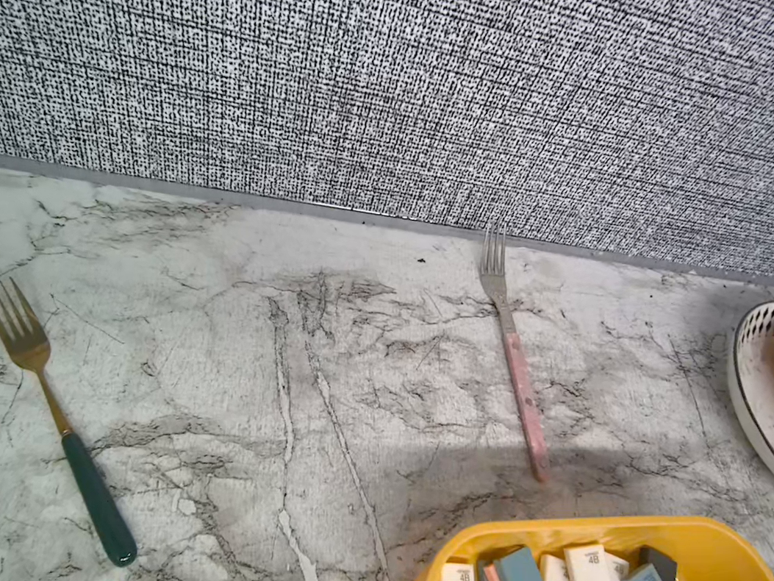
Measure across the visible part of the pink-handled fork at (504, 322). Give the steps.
Physical span ≈ 21.0 cm
Endpoints: (486, 232), (537, 480)
Apparent span = √((537 − 486)² + (480 − 232)²) = 253 px
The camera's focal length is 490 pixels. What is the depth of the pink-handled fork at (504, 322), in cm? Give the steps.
Distance from the camera = focal length × physical span ÷ apparent span = 490 × 21.0 ÷ 253 = 40.7 cm
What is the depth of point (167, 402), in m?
0.33
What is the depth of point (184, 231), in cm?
39.0
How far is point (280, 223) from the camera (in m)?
0.41
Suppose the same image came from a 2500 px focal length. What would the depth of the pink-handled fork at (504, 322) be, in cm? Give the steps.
Distance from the camera = focal length × physical span ÷ apparent span = 2500 × 21.0 ÷ 253 = 207.5 cm
